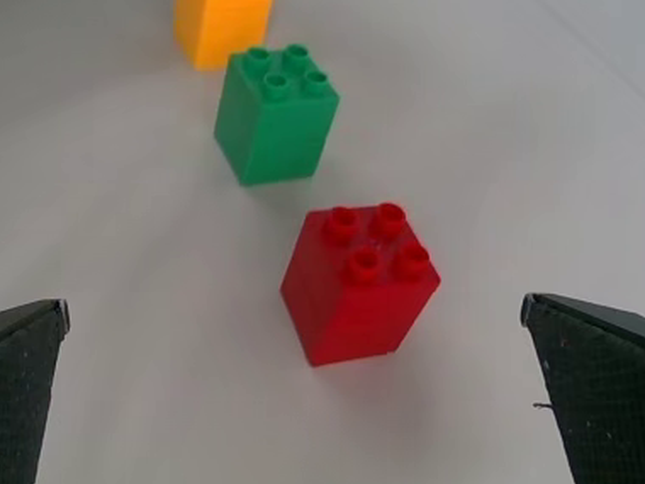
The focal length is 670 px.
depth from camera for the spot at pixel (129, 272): 0.212 meters
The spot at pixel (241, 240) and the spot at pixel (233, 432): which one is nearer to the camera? The spot at pixel (233, 432)
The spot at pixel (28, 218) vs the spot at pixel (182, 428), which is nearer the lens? The spot at pixel (182, 428)
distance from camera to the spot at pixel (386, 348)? 0.214 meters
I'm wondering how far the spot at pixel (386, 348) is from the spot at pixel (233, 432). 0.057 meters
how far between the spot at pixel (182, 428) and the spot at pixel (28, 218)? 0.091 meters
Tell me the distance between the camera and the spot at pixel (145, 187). 0.240 meters
